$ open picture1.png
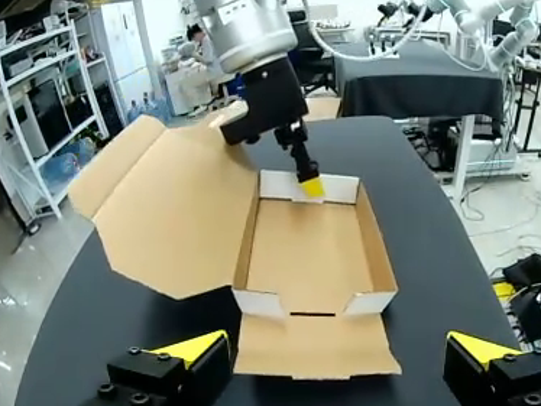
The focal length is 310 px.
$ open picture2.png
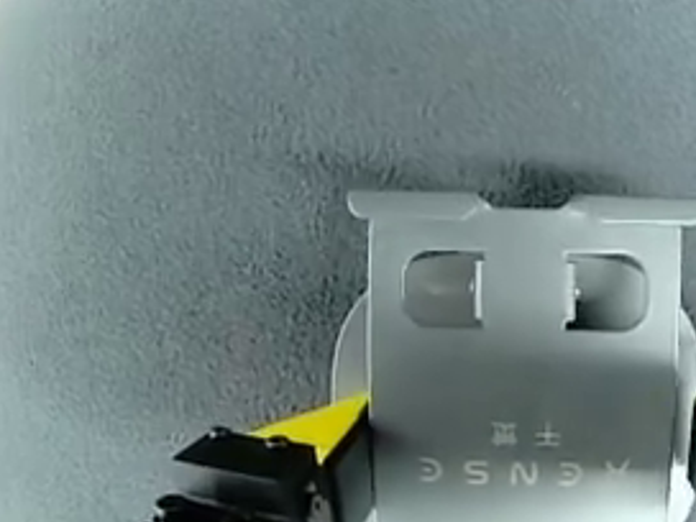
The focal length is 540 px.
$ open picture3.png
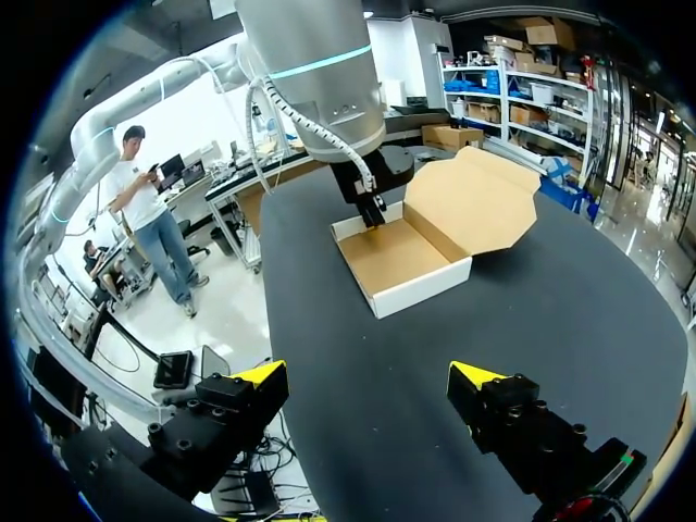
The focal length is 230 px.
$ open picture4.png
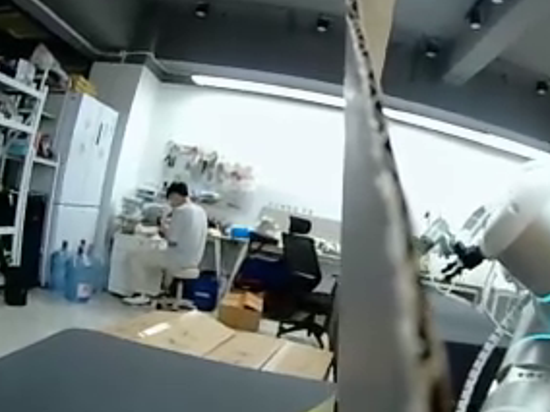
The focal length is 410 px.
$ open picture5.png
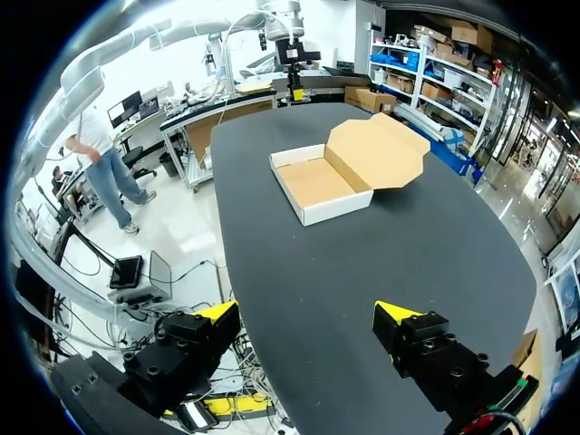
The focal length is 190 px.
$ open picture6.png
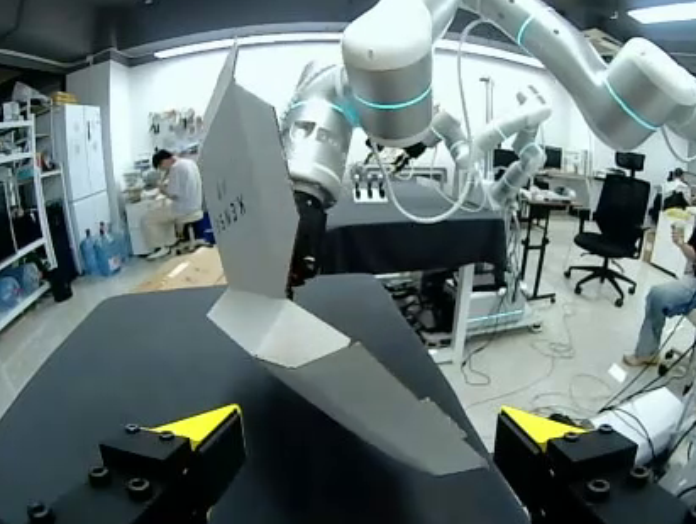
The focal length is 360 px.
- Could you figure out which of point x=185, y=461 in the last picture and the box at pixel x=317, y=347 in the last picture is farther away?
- the box at pixel x=317, y=347 in the last picture
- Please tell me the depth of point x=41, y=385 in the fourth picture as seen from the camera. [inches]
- 17.6 inches
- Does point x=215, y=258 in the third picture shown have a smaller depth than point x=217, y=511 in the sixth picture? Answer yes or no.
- no
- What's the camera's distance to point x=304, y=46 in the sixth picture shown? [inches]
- 171.4 inches
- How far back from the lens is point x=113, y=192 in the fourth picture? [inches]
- 176.5 inches
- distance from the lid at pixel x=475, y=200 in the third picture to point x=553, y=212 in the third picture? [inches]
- 11.5 inches
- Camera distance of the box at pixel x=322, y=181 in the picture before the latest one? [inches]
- 16.2 inches
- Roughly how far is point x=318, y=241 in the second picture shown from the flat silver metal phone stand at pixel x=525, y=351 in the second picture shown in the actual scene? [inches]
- 2.1 inches
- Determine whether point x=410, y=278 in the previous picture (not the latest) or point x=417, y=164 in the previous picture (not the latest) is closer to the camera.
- point x=410, y=278 in the previous picture (not the latest)
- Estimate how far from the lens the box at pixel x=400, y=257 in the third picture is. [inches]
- 14.2 inches
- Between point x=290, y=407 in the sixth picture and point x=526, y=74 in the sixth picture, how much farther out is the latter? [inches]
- 170.3 inches
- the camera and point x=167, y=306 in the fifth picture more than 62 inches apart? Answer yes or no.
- no
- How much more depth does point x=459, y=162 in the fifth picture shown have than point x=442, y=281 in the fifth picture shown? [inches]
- 51.3 inches
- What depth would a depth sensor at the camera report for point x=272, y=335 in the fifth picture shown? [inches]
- 9.0 inches
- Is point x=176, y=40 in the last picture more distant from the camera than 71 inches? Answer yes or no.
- yes
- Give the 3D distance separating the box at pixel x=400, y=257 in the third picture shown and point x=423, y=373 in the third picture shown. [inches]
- 7.5 inches
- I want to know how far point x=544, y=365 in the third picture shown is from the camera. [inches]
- 7.5 inches
